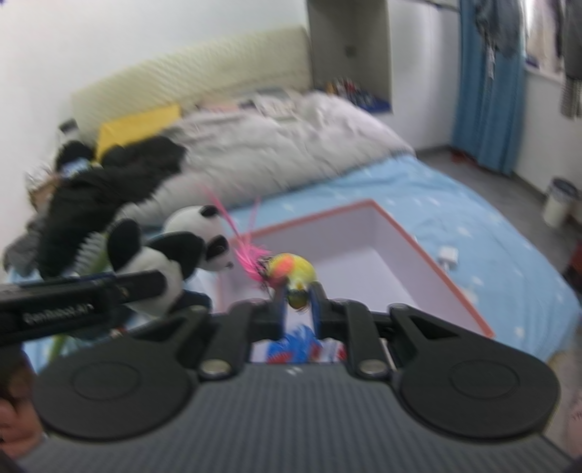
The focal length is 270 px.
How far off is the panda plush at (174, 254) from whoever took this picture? 19.1 centimetres.
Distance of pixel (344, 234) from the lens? 53.0 centimetres.
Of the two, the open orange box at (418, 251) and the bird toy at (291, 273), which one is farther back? The open orange box.
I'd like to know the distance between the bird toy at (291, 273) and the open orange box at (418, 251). 30.5 centimetres.
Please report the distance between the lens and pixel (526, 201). 146.8 centimetres.
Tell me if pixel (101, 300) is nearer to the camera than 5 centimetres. No.
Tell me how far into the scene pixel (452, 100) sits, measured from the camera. 180.3 centimetres.
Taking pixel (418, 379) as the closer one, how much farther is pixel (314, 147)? 83.2 centimetres.
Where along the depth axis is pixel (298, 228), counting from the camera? 49.4 centimetres.
